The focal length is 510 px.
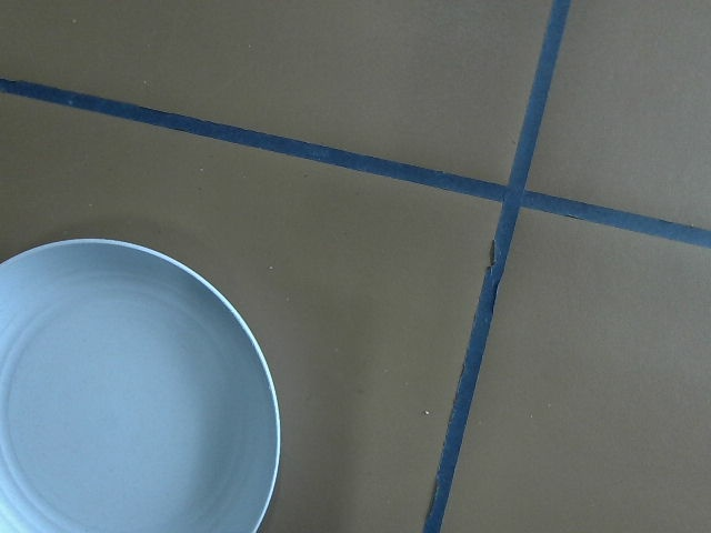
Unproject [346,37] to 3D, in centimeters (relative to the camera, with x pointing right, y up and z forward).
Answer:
(-0.7, 14.0, 31.6)

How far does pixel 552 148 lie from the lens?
30.7 cm

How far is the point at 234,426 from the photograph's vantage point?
317 mm

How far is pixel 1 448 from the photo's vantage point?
323 millimetres

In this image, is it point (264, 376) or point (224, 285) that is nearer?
point (264, 376)

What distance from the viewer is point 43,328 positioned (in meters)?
0.322

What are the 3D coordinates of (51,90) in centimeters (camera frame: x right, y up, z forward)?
(-19.7, 11.3, 33.1)

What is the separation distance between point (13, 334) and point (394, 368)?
0.238 meters

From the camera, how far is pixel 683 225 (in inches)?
11.90

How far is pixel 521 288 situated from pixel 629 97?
0.129 metres

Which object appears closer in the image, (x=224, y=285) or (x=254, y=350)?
(x=254, y=350)

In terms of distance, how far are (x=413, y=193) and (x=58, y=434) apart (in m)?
0.272

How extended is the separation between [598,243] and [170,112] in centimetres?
27.5

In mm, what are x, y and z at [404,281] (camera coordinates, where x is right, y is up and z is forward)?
(29, -10, 315)

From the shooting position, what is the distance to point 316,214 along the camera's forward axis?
0.319 meters

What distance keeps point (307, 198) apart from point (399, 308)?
3.50 inches

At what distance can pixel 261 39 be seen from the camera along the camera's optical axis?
12.59 inches

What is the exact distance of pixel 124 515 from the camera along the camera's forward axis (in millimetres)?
326

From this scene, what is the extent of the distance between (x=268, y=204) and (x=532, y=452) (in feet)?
0.728

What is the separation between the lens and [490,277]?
311mm
